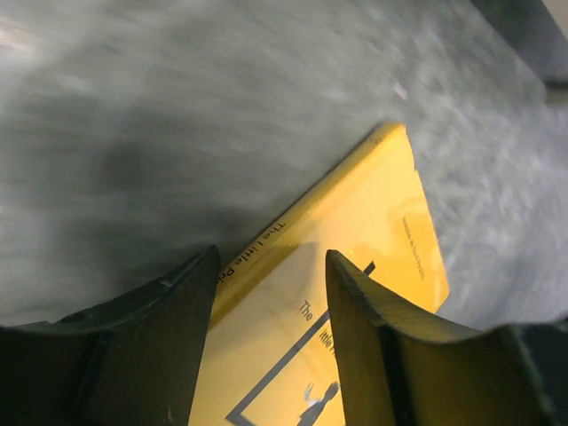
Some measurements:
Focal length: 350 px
Question: Report fingertip-to-yellow book range. Use centimetres. Tell me briefly.
Answer: 5.8 cm in a straight line.

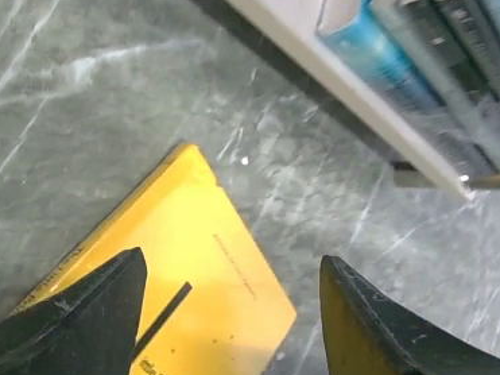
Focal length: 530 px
Question: Report fingertip-to-yellow book range. Use centimetres. Tell me briefly.
Answer: 17.0 cm in a straight line.

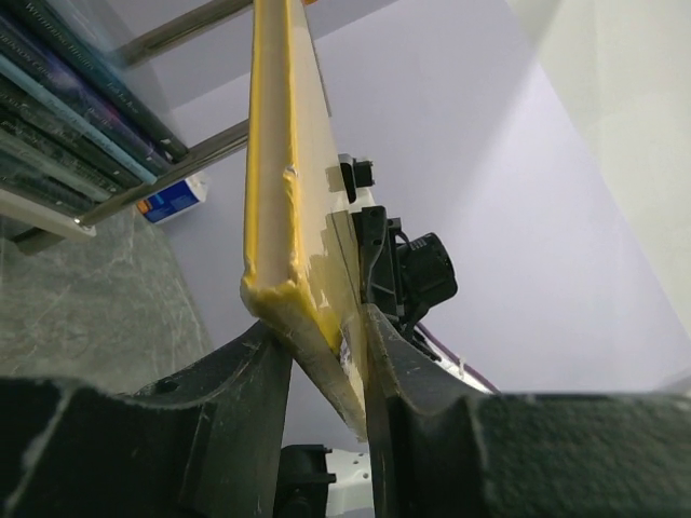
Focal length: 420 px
Question: Report fingertip-to-yellow book range. Use centimetres. Tell me briefly.
Answer: 6.0 cm in a straight line.

